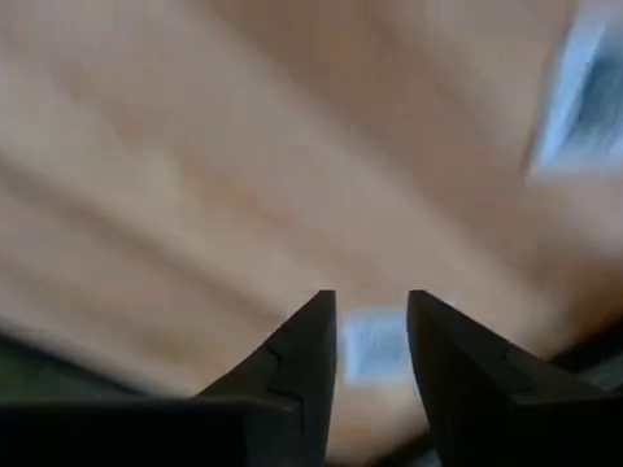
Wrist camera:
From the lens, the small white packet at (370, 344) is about 9.0 in away.
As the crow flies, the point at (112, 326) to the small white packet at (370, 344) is 5.3 in.
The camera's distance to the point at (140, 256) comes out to 7.6 in.
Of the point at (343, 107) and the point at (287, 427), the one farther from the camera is the point at (343, 107).
